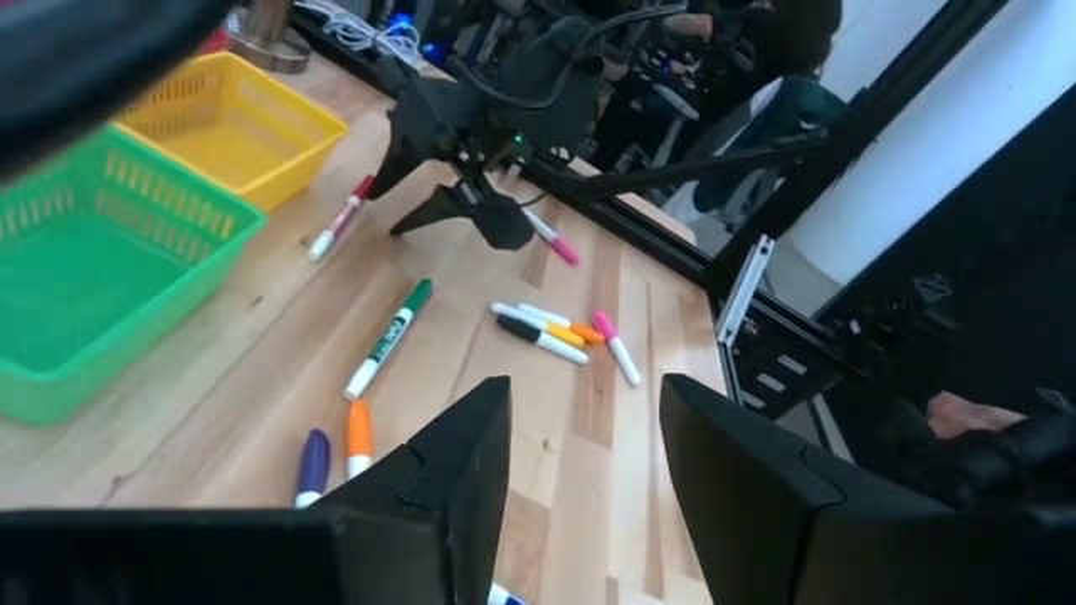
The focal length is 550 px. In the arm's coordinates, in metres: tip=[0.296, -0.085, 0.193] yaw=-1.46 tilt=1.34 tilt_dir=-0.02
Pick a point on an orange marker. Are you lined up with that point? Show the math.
Orange marker: at (360, 429)
Going straight down, the gripper lands: below the picture
Offset right in the picture ≈ -0.025 m
Offset up in the picture ≈ 0.135 m
Picture right, in the arm's axes = (cos(yaw), sin(yaw)) = (cos(-1.46), sin(-1.46)) = (0.111, -0.994)
Picture up, in the arm's axes = (-sin(yaw), cos(yaw)) = (0.994, 0.111)
Move = offset right × picture right + offset up × picture up = -0.025 × (0.111, -0.994) + 0.135 × (0.994, 0.111) = (0.131, 0.040) m
New position = tip + move = (0.296, -0.085) + (0.131, 0.040) = (0.427, -0.045) m
Distance to move = √(0.131² + 0.040²) = 0.137 m
Lined up (within 0.02 m)? 0.137 ≥ 0.02, so no
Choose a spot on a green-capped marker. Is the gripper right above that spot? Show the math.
Green-capped marker: at (416, 301)
Going straight down, the gripper lands: below the picture
Offset right in the picture ≈ -0.020 m
Offset up in the picture ≈ 0.262 m
Picture right, in the arm's axes = (cos(yaw), sin(yaw)) = (cos(-1.46), sin(-1.46)) = (0.111, -0.994)
Picture up, in the arm's axes = (-sin(yaw), cos(yaw)) = (0.994, 0.111)
Move = offset right × picture right + offset up × picture up = -0.020 × (0.111, -0.994) + 0.262 × (0.994, 0.111) = (0.258, 0.049) m
New position = tip + move = (0.296, -0.085) + (0.258, 0.049) = (0.554, -0.036) m
Distance to move = √(0.258² + 0.049²) = 0.263 m
Lined up (within 0.02 m)? 0.263 ≥ 0.02, so no
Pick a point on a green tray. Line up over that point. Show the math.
Green tray: at (125, 234)
Going straight down, the gripper lands: below the picture
Offset right in the picture ≈ -0.194 m
Offset up in the picture ≈ 0.208 m
Picture right, in the arm's axes = (cos(yaw), sin(yaw)) = (cos(-1.46), sin(-1.46)) = (0.111, -0.994)
Picture up, in the arm's axes = (-sin(yaw), cos(yaw)) = (0.994, 0.111)
Move = offset right × picture right + offset up × picture up = -0.194 × (0.111, -0.994) + 0.208 × (0.994, 0.111) = (0.185, 0.216) m
New position = tip + move = (0.296, -0.085) + (0.185, 0.216) = (0.481, 0.131) m
Distance to move = √(0.185² + 0.216²) = 0.284 m
Lined up to begin with (within 0.02 m)? 0.284 ≥ 0.02, so no
